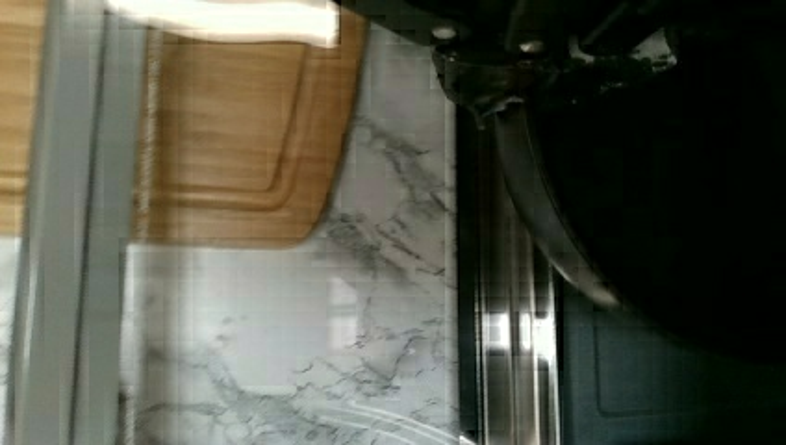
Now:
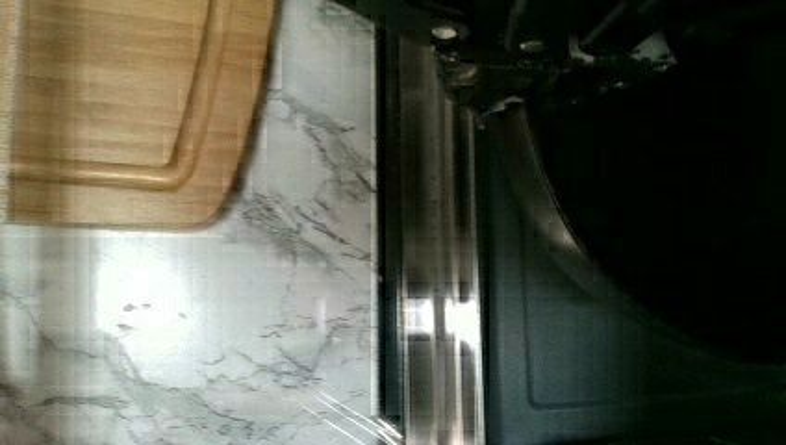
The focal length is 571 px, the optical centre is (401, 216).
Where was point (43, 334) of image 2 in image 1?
[150, 346]
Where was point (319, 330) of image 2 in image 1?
[397, 341]
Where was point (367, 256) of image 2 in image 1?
[441, 271]
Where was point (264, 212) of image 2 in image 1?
[348, 230]
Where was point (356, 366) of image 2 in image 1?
[431, 375]
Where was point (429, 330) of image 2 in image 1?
[505, 345]
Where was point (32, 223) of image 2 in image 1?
[147, 242]
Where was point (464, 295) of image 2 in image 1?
[540, 310]
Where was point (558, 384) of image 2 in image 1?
[623, 395]
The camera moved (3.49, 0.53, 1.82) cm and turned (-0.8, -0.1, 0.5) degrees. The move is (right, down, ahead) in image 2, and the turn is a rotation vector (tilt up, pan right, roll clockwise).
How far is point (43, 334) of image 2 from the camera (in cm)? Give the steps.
In image 1: (150, 346)
Lens distortion: small
Corrected for the turn = (150, 346) rotated by (0.8, 0.1, -0.5) degrees = (153, 340)
Disparity in x = 153 - 43 = 110 px
Pixels from centre = 153 - 401 = -248 px
Depth = (focal length * move right - pixels from centre * move ahead) / disparity = (571 * 3.49 - (-248) * 1.82) / 110 = (1992.79 - (-451.36)) / 110 = 2444.15 / 110 = 22.2 cm
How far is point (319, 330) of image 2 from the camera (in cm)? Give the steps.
In image 1: (397, 341)
Lens distortion: small
Corrected for the turn = (397, 341) rotated by (0.8, 0.1, -0.5) degrees = (399, 333)
Disparity in x = 399 - 319 = 80 px
Pixels from centre = 399 - 401 = -2 px
Depth = (focal length * move right - pixels from centre * move ahead) / disparity = (571 * 3.49 - (-2) * 1.82) / 80 = (1992.79 - (-3.64)) / 80 = 1996.43 / 80 = 25.0 cm
